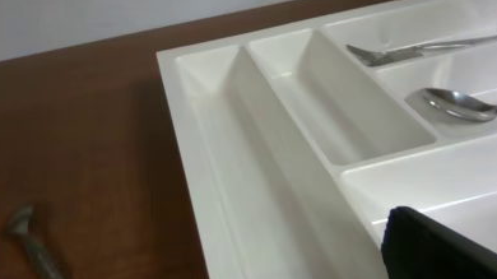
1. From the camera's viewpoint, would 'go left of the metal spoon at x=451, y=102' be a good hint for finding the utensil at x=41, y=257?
yes
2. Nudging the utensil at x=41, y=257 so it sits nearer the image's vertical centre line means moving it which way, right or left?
right
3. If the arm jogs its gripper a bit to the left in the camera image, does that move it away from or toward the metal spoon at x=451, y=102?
away from
